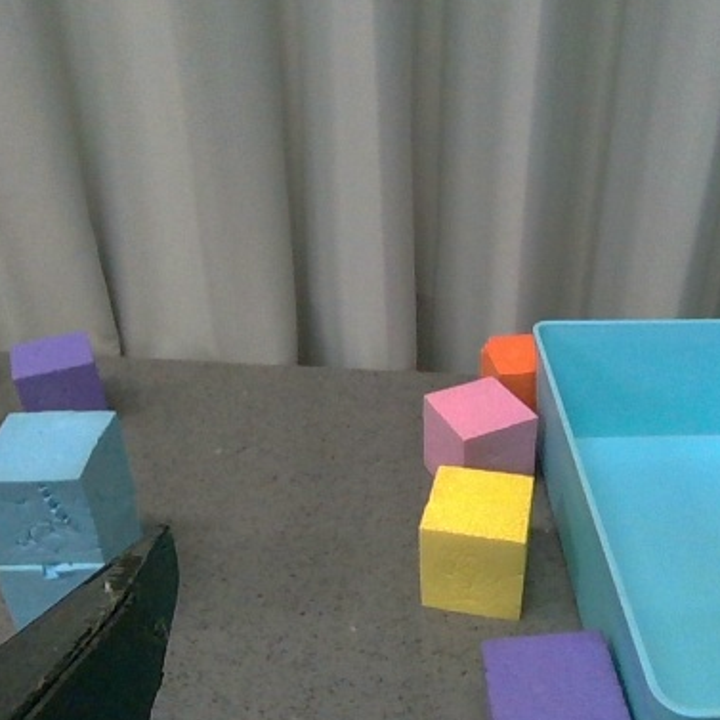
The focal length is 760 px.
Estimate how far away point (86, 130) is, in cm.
63.0
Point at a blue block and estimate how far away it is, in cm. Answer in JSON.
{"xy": [52, 486], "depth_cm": 37.4}
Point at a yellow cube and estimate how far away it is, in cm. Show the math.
Pixel: (476, 514)
Endpoints: (466, 612), (481, 470)
Size in the image = sqrt((481 - 466)**2 + (612 - 470)**2) = 143 px
Real size ~ 8.3 cm
Distance = focal length * real size / size in the image = 760 * 8.3 / 143 = 44.1 cm
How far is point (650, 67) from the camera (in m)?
0.595
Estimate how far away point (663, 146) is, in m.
0.601
